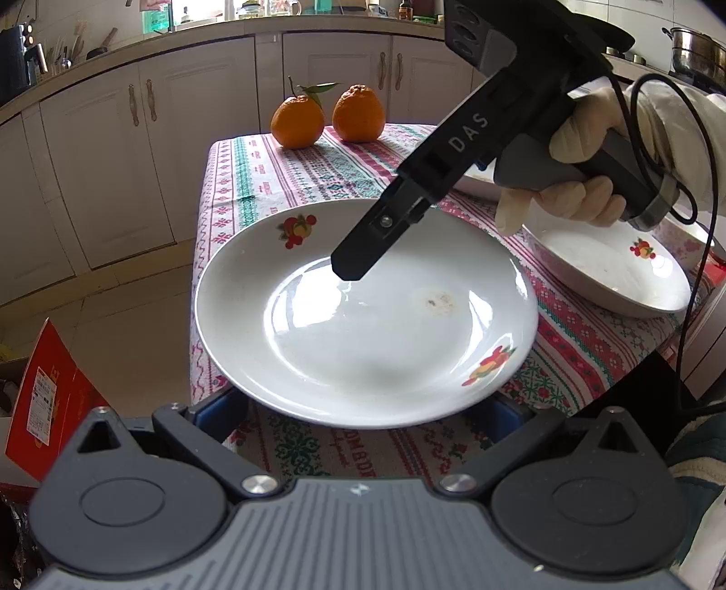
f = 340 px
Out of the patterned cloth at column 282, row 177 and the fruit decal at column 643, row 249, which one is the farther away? patterned cloth
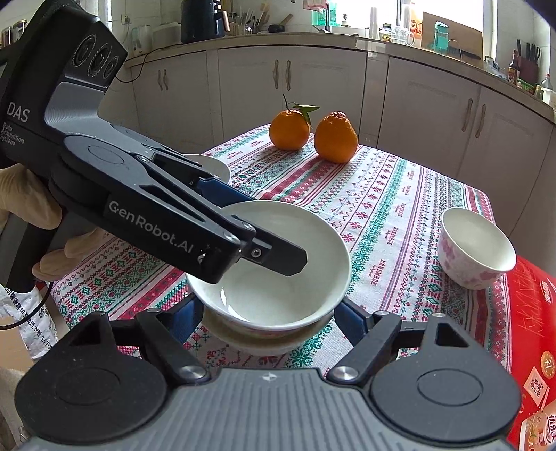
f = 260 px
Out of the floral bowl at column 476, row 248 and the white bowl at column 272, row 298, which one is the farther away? floral bowl
